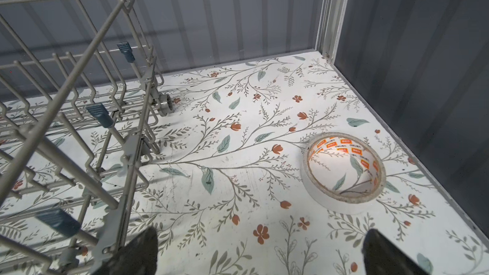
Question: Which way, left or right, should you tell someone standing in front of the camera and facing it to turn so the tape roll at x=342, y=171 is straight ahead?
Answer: Left.

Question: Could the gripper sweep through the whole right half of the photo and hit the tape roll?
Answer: Yes.

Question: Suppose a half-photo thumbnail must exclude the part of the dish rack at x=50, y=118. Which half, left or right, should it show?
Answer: Right.

